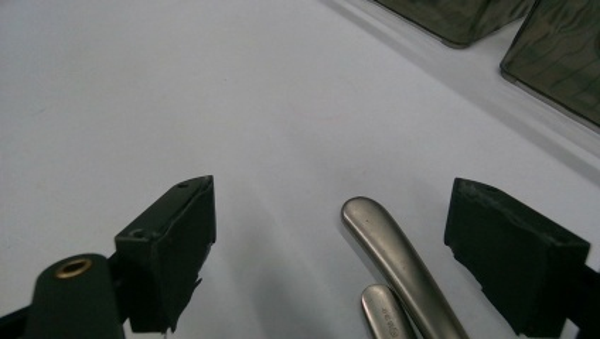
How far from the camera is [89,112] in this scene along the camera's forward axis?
0.176m

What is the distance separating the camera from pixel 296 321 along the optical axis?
0.350ft

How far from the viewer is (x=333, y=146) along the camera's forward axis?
0.152 meters

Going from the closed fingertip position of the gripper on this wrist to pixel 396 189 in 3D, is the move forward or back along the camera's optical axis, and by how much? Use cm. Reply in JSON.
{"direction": "forward", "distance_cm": 2.3}

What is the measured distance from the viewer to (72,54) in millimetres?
211

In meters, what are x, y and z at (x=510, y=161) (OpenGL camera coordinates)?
(0.097, 0.004, -0.141)

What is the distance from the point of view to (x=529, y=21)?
0.153m

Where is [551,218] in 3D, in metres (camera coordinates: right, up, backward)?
(0.103, -0.020, -0.125)

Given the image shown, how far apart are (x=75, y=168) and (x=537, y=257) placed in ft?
0.605

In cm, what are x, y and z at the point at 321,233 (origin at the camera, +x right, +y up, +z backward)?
(0.9, -2.6, -12.5)

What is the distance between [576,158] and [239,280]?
0.521 feet

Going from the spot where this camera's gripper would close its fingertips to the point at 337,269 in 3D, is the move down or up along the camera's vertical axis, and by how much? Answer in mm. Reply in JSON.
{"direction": "down", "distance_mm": 31}

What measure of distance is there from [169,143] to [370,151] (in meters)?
0.102

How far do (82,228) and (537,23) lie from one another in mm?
233

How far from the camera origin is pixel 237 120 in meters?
0.166

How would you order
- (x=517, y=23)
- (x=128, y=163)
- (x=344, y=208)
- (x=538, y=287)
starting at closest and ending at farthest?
1. (x=538, y=287)
2. (x=344, y=208)
3. (x=128, y=163)
4. (x=517, y=23)

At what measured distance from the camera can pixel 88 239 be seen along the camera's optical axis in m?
0.129

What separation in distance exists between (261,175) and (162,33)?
0.499 ft

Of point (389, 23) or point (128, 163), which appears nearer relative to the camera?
point (128, 163)

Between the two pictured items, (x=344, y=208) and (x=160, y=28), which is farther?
(x=160, y=28)

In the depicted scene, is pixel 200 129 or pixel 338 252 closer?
pixel 338 252

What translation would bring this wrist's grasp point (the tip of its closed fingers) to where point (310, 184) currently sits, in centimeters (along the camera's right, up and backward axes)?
(-0.4, 0.0, -2.7)

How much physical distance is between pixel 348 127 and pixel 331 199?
0.143 ft

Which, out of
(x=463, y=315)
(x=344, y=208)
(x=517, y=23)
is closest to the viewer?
(x=463, y=315)

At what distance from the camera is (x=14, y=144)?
0.539ft

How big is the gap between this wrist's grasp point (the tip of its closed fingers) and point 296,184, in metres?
0.030

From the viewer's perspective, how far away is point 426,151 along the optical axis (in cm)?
14.7
